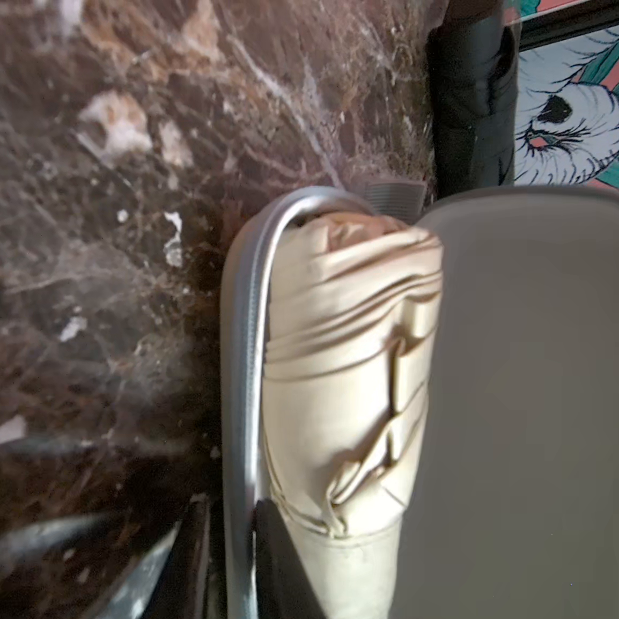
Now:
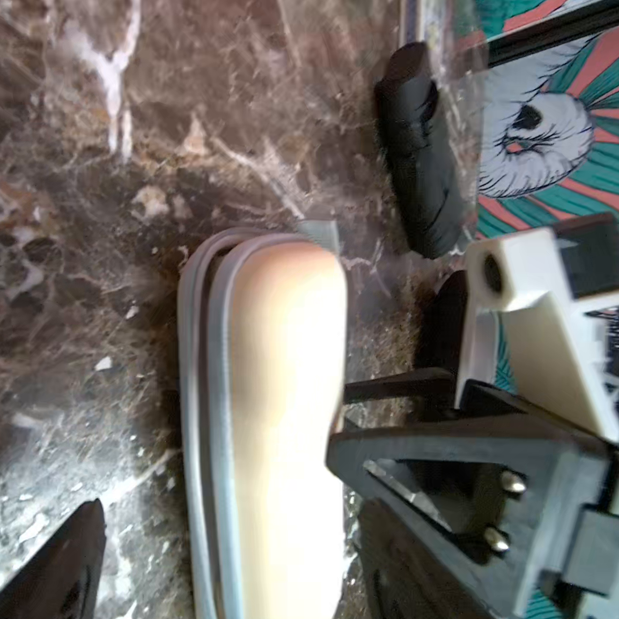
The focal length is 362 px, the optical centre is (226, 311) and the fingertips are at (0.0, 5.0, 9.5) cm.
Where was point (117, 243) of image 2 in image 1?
[45, 193]
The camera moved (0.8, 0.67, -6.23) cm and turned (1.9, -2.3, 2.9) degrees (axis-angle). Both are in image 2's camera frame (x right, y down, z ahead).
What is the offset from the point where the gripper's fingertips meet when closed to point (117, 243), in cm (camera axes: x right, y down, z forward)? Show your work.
Match in image 1: (45, 193)
Lens distortion: small
Without the rotation = (45, 193) rotated by (-1.9, 2.3, -2.9) degrees = (59, 217)
Parallax in x = 59 - 117 = -58 px
Pixels from centre = 59 - 226 = -167 px
Depth = (focal length × move right - pixels from centre × move ahead) / parallax = (362 × 0.8 - (-167) × (-6.23)) / (-58) = (289.6 - 1040.41) / (-58) = -750.81 / (-58) = 12.9 cm
Right of the camera = (x - centre x) × depth / focal length = (117 - 226) × 12.9 / 362 = -3.9 cm
Down from the camera = (y - centre y) × depth / focal length = (243 - 311) × 12.9 / 362 = -2.4 cm
Offset = (right, down, depth) - fingertips = (-3.9, -2.4, 12.9) - (0.0, 5.0, 9.5) = (-3.9, -7.4, 3.4) cm
If I closed now, would that point be between the fingertips? no
